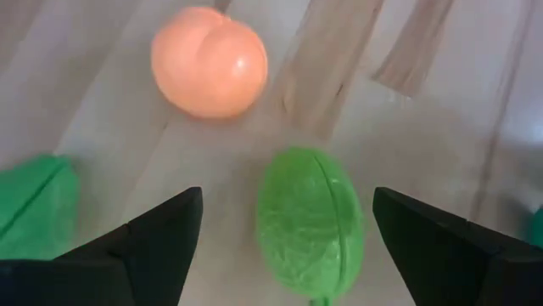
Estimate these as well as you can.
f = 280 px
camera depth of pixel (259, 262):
150 millimetres.
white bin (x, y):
No white bin visible.
